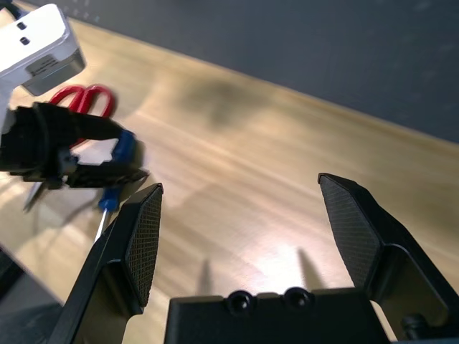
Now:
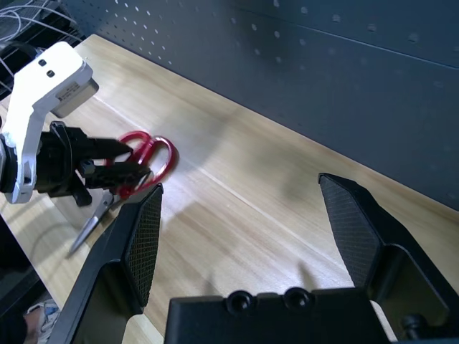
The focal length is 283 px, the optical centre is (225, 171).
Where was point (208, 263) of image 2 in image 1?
hidden
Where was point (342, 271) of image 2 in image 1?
[269, 176]
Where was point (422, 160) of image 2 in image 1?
[324, 69]
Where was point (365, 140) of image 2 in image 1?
[279, 61]
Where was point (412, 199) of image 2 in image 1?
[325, 110]
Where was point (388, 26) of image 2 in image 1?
out of view
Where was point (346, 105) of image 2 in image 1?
[256, 27]
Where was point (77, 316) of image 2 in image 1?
on the gripper
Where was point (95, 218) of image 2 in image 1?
hidden
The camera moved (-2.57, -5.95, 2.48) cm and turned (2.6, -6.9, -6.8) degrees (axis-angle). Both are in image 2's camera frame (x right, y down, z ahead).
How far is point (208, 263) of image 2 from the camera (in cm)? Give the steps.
In image 1: hidden, so can't triangulate
Depth by eye ~ 25.7 cm
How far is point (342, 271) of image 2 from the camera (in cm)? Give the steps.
In image 1: (269, 176)
Lens distortion: small
Without the rotation = (269, 176) rotated by (-2.6, 6.9, 6.8) degrees = (303, 197)
Parallax in y = 197 - 271 = -74 px
Pixels from centre = 197 - 171 = 26 px
Depth = (focal length * move down - pixels from centre * move ahead) / parallax = (283 * (-5.95) - 26 * 2.48) / (-74) = (-1683.85 - 64.48) / (-74) = -1748.33 / (-74) = 23.6 cm
